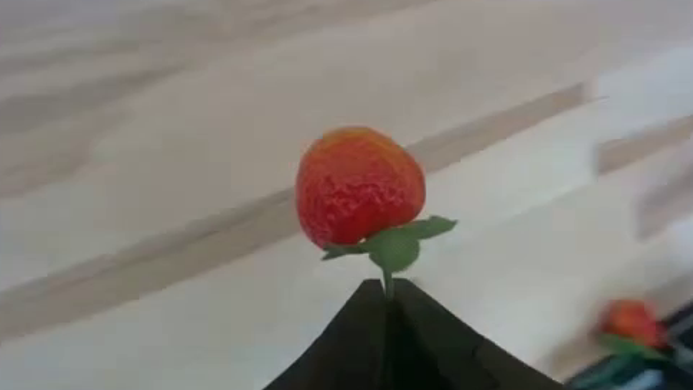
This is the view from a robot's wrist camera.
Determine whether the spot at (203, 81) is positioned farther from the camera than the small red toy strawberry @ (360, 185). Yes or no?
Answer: Yes.
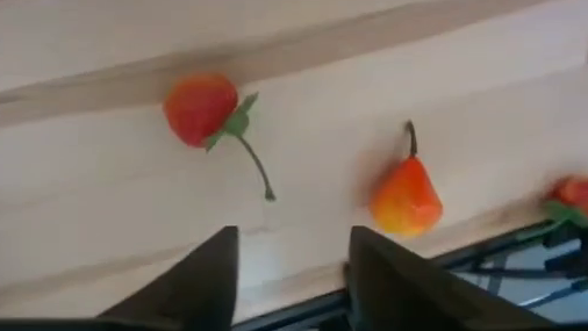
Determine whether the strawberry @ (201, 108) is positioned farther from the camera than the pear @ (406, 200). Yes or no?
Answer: No.
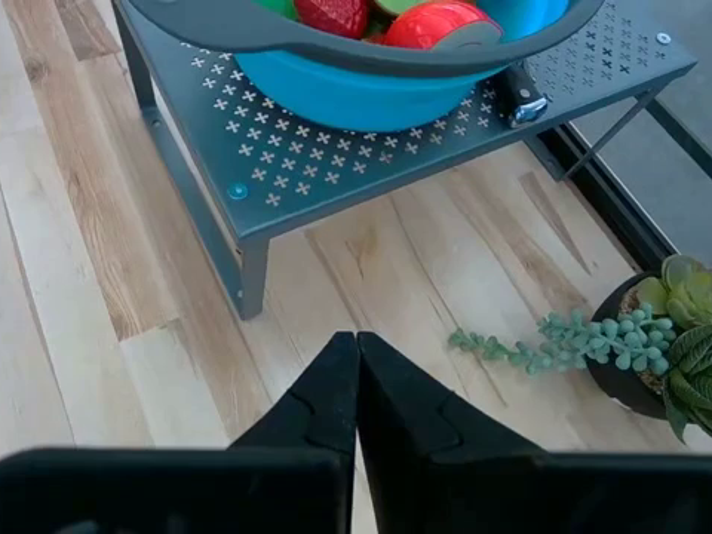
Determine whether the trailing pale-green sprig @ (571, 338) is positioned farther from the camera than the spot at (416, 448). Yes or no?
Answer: Yes.
